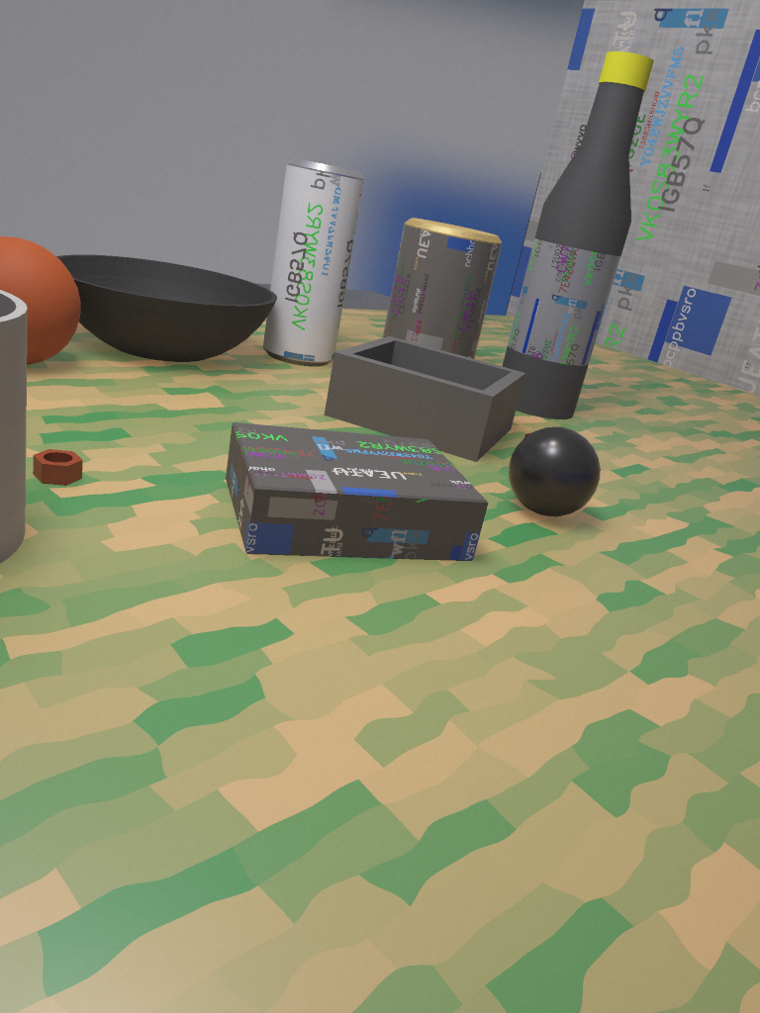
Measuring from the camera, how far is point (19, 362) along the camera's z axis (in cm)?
23.0

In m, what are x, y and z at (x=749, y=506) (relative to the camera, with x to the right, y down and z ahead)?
(0.215, 0.000, 0.449)

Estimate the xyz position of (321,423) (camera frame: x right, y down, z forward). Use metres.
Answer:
(-0.034, -0.047, 0.439)

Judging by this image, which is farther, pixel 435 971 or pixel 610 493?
pixel 610 493

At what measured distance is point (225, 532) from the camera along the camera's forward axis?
29.4 cm

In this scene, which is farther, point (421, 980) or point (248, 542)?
point (248, 542)

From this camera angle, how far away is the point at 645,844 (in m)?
0.186

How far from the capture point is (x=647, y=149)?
0.858 meters

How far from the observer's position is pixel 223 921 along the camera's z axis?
0.147 m

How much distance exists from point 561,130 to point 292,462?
810 mm

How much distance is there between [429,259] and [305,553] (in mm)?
332

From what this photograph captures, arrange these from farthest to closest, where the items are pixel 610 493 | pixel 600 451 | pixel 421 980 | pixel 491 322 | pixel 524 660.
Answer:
pixel 491 322 > pixel 600 451 > pixel 610 493 > pixel 524 660 > pixel 421 980

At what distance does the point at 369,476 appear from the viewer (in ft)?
0.986

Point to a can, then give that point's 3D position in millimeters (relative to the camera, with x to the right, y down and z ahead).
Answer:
(312,261), at (-46, -166, 523)

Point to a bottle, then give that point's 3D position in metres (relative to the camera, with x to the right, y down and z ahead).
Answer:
(578, 248), at (0.130, -0.169, 0.505)

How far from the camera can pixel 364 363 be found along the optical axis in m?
0.436

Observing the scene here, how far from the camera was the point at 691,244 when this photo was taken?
0.839m

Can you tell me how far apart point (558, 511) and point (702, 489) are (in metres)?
0.152

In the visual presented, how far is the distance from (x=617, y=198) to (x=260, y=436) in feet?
1.048
